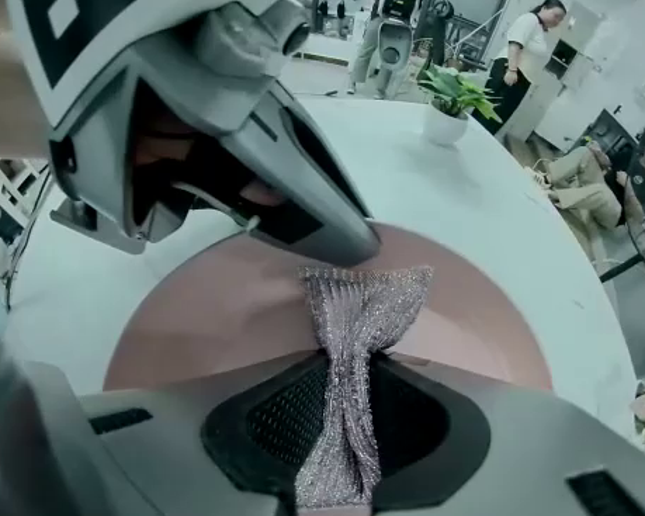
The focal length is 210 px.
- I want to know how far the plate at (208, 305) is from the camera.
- 11.5 cm
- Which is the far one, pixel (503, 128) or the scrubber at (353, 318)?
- Pixel (503, 128)
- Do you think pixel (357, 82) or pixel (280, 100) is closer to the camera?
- Pixel (280, 100)
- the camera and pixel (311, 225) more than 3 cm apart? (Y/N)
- Y
